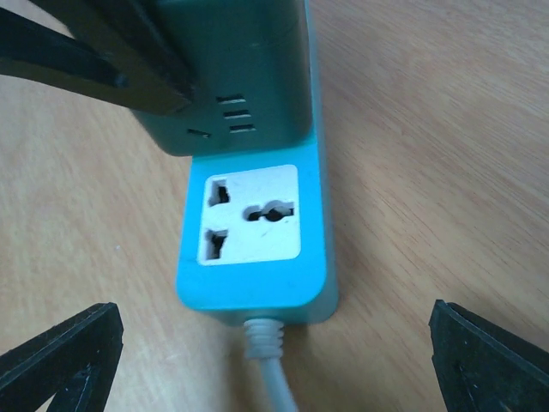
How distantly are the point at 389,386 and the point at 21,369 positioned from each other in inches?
3.87

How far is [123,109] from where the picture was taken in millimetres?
202

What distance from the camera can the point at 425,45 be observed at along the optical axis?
0.165 m

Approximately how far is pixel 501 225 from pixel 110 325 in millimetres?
131

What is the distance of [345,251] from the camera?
0.129 metres

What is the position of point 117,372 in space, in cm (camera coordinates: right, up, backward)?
(-6.0, -6.6, -13.0)

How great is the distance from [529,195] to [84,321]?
0.147 meters

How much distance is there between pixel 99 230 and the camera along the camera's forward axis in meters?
0.164

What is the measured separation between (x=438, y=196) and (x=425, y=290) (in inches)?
1.47

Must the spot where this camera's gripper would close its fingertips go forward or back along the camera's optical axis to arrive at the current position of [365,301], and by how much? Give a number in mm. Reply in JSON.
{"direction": "forward", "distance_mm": 24}

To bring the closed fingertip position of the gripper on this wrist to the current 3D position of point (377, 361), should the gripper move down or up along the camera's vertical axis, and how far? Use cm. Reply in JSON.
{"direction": "down", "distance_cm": 1.8}

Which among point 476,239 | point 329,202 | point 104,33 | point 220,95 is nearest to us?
point 104,33

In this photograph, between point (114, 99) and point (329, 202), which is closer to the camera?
point (114, 99)

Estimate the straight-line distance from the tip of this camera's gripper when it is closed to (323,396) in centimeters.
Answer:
3.6

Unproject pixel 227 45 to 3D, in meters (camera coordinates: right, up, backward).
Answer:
(-0.011, 0.038, -0.082)

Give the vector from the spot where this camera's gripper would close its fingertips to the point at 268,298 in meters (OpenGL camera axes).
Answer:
(-0.002, 0.007, -0.002)

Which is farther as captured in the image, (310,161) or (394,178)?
(394,178)

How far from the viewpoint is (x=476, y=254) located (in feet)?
0.382

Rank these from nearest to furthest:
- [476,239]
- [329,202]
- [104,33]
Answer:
[104,33], [476,239], [329,202]

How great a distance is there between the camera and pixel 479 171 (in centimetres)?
13.0

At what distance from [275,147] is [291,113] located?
1.6 cm

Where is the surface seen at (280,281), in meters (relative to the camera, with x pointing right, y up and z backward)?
(0.002, -0.023, -0.098)

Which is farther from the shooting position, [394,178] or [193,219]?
[394,178]

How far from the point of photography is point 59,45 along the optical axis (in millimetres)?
79

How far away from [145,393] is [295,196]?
92 millimetres

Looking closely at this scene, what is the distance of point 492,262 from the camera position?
11.4 centimetres

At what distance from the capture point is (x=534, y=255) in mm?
112
